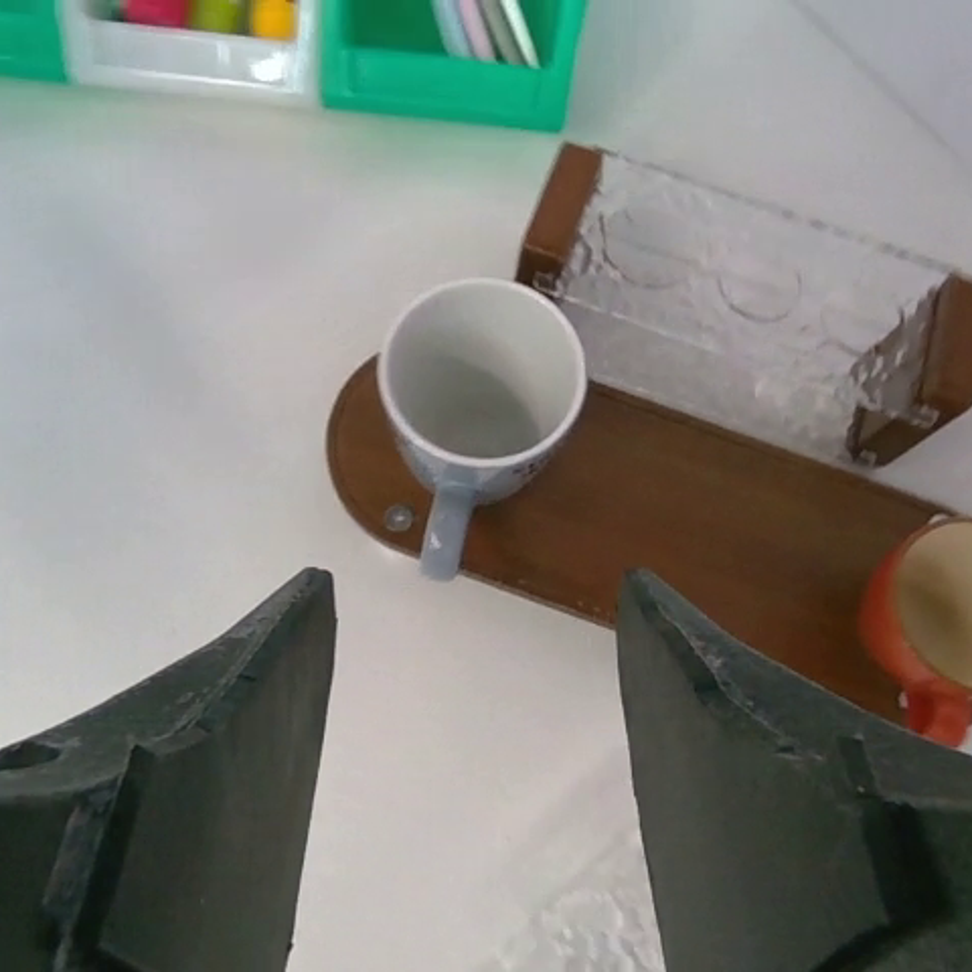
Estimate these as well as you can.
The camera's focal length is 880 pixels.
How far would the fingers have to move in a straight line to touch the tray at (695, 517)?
About 9.4in from the tray at (695, 517).
